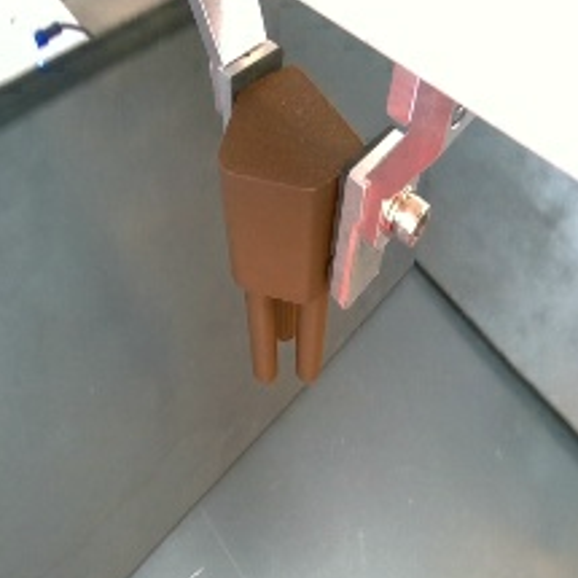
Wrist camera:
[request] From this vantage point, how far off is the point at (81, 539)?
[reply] 24.5 centimeters.
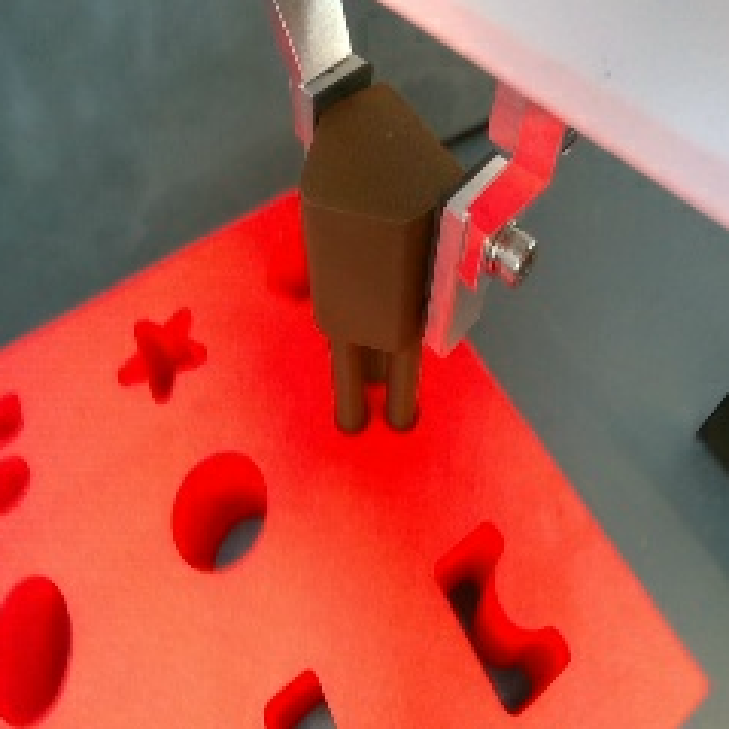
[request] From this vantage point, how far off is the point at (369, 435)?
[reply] 18.8 centimeters.
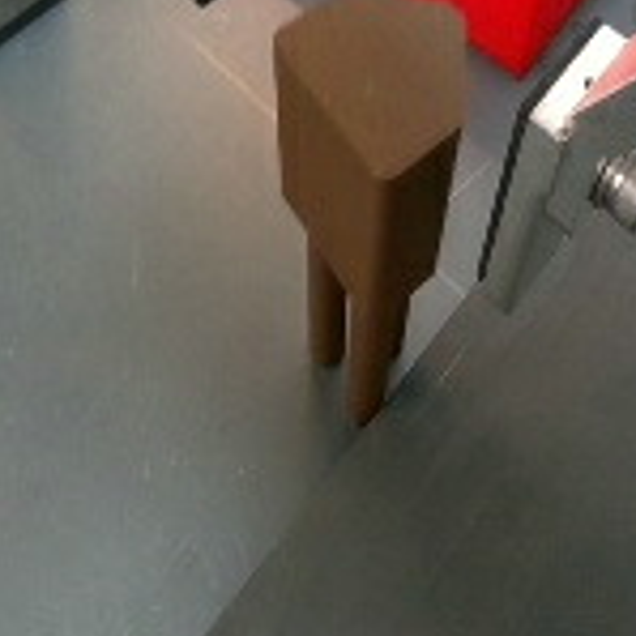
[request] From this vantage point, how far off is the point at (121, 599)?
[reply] 19.5 centimeters.
